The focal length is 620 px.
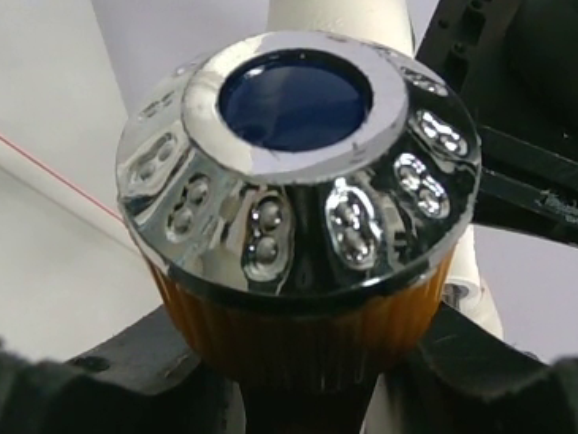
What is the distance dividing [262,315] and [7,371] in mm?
37

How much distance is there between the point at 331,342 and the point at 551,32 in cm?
11.6

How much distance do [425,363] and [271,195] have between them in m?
0.028

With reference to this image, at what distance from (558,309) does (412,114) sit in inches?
31.81

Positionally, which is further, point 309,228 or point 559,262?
point 559,262

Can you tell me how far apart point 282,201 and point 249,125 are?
0.013 m

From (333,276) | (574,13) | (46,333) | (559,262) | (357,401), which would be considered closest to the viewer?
(333,276)

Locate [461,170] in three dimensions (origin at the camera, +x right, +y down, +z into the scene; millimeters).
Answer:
(22, -6, 77)

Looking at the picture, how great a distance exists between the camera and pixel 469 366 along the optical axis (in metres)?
0.072

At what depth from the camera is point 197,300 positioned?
0.073 m

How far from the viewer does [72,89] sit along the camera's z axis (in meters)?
0.755

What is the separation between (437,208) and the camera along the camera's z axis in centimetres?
7.4

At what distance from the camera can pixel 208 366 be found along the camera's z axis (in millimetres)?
75

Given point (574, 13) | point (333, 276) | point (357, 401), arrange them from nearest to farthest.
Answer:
point (333, 276)
point (357, 401)
point (574, 13)

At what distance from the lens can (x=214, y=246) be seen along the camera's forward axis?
7.1 cm

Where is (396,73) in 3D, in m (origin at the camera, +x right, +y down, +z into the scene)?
(0.014, -0.019, 0.082)

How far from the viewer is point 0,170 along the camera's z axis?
23.93 inches

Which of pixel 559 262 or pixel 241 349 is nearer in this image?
pixel 241 349

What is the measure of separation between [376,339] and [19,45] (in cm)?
70.0

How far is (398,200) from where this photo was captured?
0.238ft

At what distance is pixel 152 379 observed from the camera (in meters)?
0.067

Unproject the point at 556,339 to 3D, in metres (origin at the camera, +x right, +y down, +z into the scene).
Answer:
(0.354, 0.162, 0.817)

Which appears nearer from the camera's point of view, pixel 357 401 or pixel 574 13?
pixel 357 401
